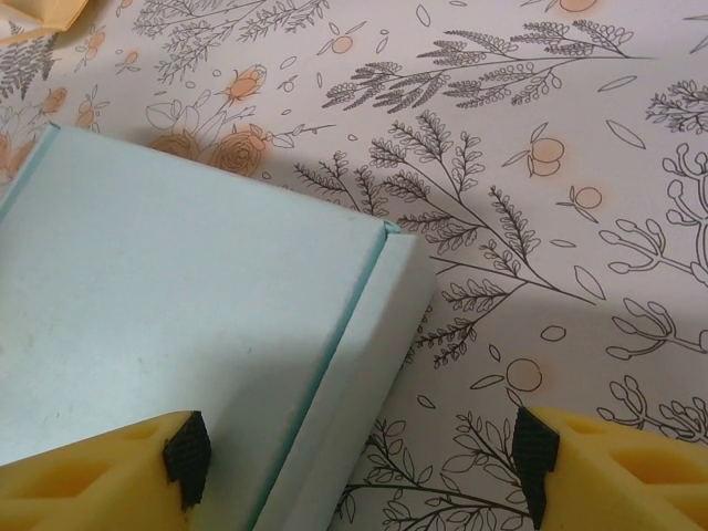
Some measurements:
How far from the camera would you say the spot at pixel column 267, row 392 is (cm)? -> 9.7 cm from the camera.
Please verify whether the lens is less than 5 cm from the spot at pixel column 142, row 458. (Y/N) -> N.
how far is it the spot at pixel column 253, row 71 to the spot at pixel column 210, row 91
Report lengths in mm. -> 24 mm or so.
